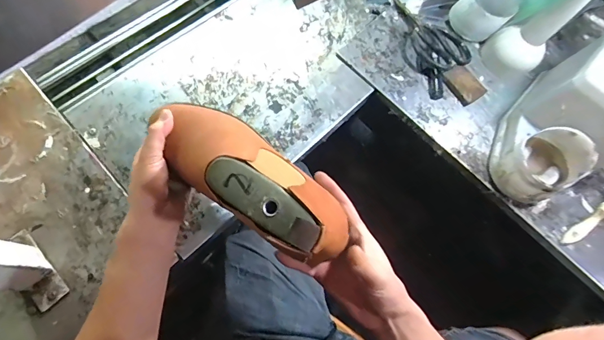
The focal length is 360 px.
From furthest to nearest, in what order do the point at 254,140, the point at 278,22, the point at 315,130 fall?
the point at 278,22
the point at 315,130
the point at 254,140

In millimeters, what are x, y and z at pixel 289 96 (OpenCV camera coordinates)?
(-24, -124, 604)

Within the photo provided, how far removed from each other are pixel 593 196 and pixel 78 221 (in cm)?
81.2

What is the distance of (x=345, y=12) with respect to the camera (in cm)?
68.7

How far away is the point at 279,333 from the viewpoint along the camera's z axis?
1.953 feet

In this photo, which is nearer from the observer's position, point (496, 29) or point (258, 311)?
point (258, 311)

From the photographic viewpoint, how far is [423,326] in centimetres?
44.5

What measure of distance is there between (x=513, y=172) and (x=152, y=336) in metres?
0.554

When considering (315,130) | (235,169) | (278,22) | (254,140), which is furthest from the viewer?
(278,22)

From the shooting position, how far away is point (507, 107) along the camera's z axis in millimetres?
678

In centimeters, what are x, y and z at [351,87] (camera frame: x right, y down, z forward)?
(8.2, -14.4, 63.1)

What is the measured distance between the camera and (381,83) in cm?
64.0

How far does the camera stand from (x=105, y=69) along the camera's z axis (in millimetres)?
801

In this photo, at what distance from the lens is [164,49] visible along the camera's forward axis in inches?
23.05

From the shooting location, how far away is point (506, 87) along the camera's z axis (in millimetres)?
701

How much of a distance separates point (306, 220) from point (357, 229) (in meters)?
0.174

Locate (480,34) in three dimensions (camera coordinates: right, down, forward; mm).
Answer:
(317, -248, 690)

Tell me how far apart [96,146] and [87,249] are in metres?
0.153

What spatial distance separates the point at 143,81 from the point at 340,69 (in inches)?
13.35

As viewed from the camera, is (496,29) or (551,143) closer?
(551,143)

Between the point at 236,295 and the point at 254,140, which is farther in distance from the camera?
the point at 236,295

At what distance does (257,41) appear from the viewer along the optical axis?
2.062 feet

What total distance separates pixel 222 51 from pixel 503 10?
51.9cm
